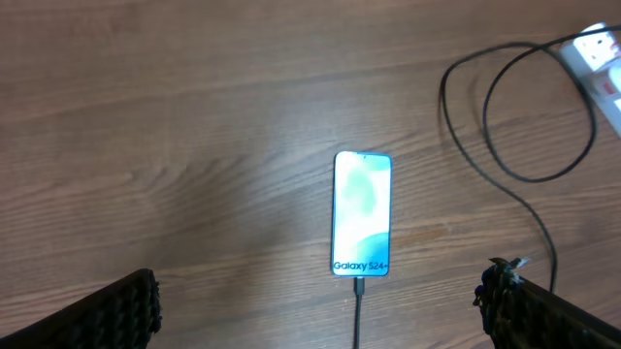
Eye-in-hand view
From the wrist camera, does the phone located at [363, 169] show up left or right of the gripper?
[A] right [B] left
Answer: [A] right
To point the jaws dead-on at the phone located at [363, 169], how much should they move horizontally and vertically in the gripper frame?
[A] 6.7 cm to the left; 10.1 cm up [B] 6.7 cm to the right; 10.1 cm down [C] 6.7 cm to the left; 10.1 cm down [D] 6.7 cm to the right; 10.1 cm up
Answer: [B] 6.7 cm to the right; 10.1 cm down
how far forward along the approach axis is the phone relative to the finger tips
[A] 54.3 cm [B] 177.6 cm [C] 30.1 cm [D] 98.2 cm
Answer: [C] 30.1 cm
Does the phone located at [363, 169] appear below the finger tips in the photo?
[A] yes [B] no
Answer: [B] no
